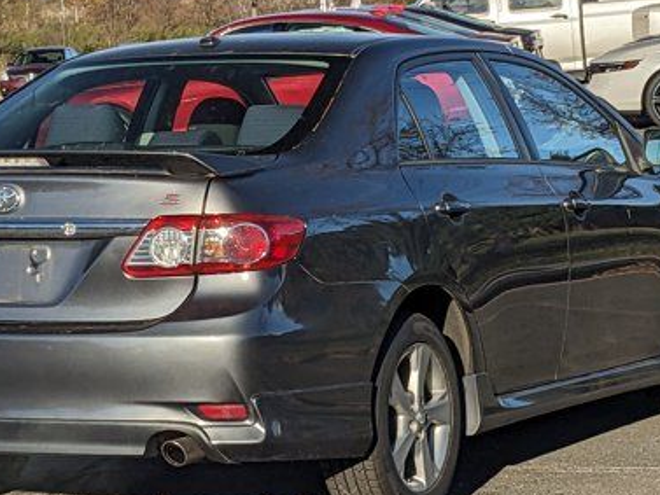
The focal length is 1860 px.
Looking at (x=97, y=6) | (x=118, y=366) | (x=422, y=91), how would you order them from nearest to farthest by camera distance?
1. (x=118, y=366)
2. (x=422, y=91)
3. (x=97, y=6)

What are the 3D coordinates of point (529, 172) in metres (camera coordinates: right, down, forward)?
(0.71, -0.27, 6.66)

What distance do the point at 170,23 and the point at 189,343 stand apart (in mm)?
63118

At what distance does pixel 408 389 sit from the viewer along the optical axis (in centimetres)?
588

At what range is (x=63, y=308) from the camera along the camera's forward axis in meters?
5.38

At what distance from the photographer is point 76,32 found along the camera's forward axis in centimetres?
7128

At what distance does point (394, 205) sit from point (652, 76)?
16.2 metres

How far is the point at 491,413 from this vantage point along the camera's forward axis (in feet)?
20.6

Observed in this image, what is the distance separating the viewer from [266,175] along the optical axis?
546cm

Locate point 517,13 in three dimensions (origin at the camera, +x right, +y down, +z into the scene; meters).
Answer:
(2.67, -3.34, 26.61)

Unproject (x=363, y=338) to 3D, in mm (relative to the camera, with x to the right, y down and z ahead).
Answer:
(99, 272, 5566)

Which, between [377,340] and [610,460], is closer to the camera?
[377,340]

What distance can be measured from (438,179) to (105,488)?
5.43ft

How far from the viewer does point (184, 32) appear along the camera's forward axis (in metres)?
62.7

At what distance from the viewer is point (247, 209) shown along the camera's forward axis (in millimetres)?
5295

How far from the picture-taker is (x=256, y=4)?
49171mm

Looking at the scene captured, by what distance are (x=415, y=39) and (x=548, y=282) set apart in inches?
38.4

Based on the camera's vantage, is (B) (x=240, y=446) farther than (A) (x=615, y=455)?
No

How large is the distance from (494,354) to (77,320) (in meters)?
1.59

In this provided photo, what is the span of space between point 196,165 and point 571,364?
2010 millimetres

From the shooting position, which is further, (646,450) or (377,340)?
(646,450)

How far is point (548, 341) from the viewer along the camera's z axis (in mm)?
6600

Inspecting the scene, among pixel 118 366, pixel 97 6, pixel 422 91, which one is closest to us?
pixel 118 366
